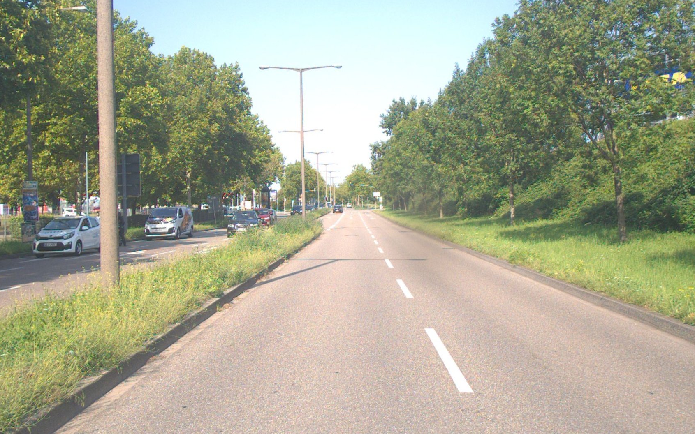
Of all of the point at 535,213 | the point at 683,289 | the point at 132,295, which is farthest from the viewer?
the point at 535,213

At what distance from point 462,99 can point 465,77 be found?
112 cm

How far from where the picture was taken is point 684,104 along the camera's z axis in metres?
17.8

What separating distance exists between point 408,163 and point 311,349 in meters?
57.6

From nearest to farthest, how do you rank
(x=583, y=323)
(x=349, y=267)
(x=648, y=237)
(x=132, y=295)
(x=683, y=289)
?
(x=132, y=295) → (x=583, y=323) → (x=683, y=289) → (x=349, y=267) → (x=648, y=237)

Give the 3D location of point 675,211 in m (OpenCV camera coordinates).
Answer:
(10.88, -0.18, 22.00)

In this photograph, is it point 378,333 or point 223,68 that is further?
point 223,68

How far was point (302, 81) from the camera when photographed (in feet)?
140

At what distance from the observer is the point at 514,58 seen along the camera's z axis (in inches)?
827

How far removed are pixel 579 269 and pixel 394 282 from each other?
12.2 feet

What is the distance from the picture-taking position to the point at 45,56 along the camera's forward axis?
22018 mm

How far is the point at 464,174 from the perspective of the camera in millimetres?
47104

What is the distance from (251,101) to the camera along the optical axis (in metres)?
59.9

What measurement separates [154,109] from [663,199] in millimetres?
24383

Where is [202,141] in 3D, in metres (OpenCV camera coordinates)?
(-12.15, -6.05, 55.46)

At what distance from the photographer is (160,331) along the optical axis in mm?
7078

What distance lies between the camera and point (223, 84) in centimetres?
5776

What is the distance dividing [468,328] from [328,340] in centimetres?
201

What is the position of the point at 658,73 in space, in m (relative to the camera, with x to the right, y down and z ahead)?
(9.67, -4.27, 20.58)

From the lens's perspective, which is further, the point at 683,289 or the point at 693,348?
the point at 683,289

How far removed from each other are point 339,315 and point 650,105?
459 inches

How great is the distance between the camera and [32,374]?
461cm
